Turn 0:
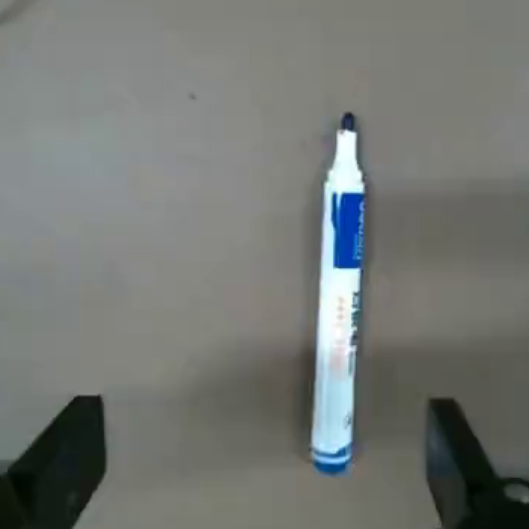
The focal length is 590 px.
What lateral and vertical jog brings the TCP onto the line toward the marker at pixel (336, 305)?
Right 21 mm, up 11 mm.
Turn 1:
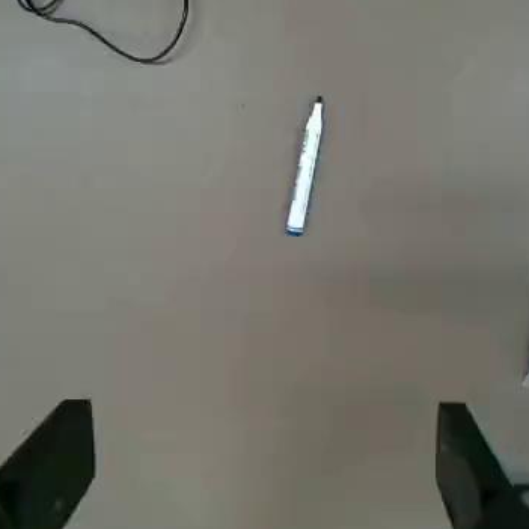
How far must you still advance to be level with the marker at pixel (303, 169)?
Roughly 423 mm.
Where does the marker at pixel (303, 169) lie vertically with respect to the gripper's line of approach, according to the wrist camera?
Up 47 mm.
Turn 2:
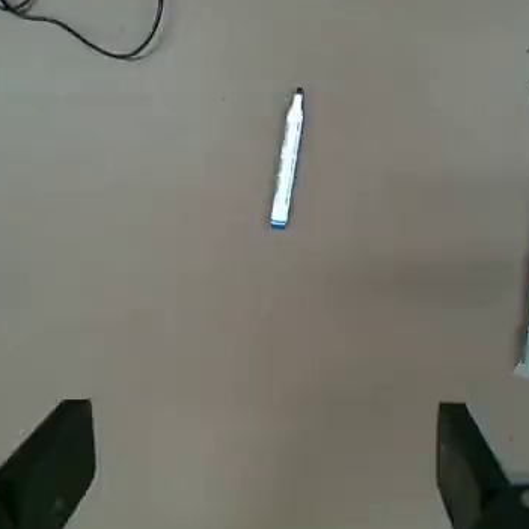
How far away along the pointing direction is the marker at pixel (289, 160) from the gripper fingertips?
Roughly 418 mm.
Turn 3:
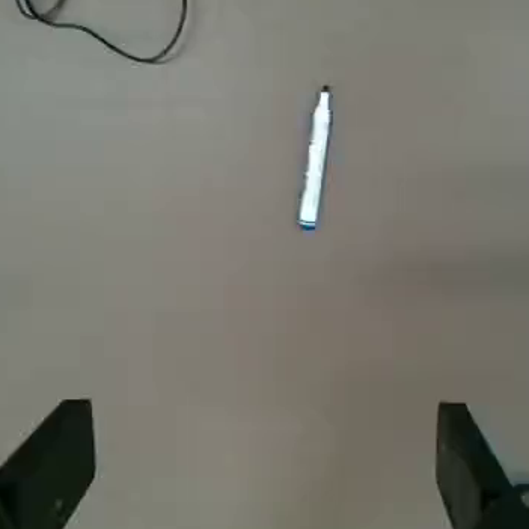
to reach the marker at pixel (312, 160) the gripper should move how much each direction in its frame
Right 14 mm, up 56 mm, forward 412 mm.
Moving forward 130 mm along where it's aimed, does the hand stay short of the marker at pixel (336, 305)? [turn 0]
Nope.
